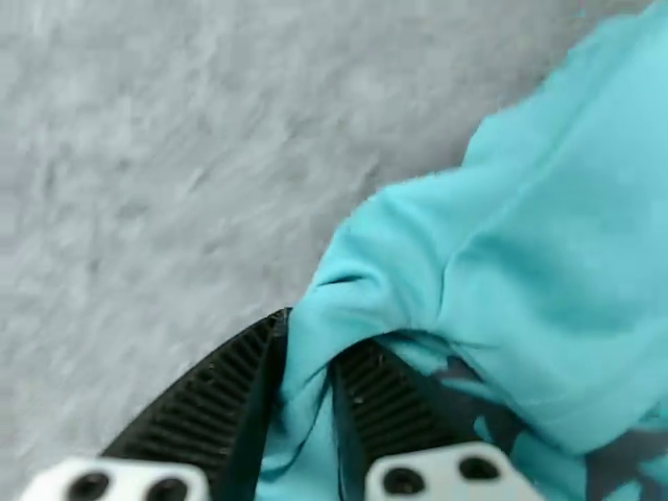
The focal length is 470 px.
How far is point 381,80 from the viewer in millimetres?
148

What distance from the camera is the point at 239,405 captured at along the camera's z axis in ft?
0.304

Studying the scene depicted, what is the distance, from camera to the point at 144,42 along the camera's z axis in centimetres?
14.7

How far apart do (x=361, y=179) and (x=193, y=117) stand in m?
0.056

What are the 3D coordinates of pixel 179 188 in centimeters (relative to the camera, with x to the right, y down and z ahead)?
(-4.6, -1.8, 15.1)

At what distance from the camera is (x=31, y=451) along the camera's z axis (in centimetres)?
15.7

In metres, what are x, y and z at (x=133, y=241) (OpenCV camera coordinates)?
(-0.061, -0.001, 0.152)

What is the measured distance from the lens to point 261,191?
0.151 meters

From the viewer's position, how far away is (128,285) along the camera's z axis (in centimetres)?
15.3

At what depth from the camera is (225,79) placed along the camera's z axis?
0.148 m

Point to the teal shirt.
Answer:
(543, 262)

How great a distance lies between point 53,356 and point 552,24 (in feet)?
0.620

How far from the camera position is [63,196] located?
151mm

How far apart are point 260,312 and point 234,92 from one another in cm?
7.0

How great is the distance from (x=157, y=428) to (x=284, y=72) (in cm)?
10.8
